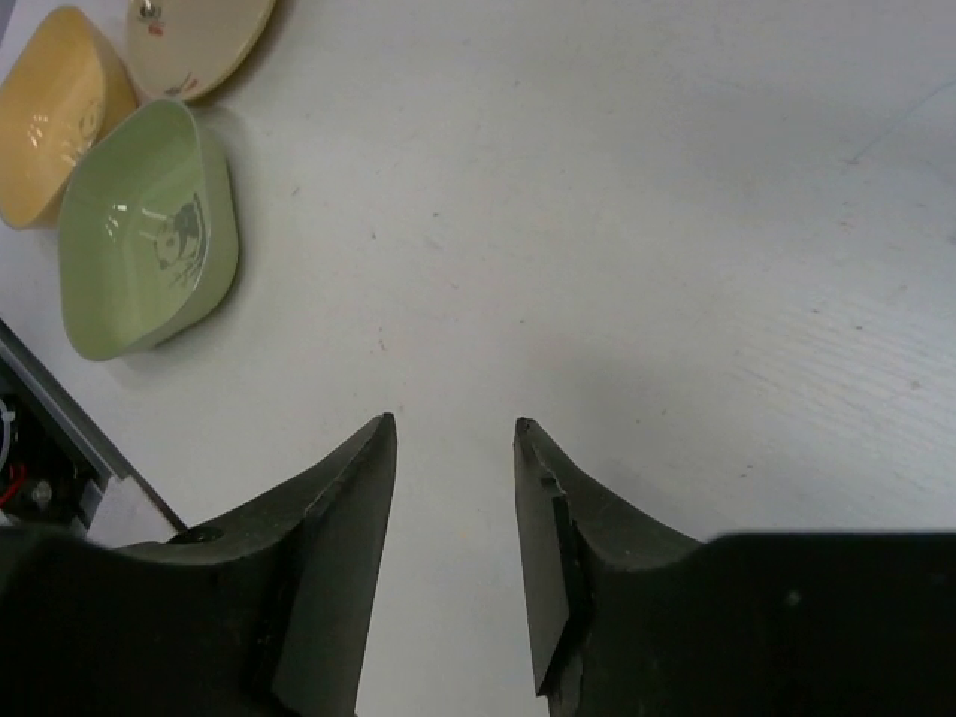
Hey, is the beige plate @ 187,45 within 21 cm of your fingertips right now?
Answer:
no
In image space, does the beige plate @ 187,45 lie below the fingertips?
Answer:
no
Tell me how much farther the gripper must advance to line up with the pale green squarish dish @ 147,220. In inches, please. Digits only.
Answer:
9.3
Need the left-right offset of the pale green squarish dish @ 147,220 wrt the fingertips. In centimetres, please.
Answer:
left 21.6
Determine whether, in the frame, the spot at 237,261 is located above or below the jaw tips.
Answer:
above
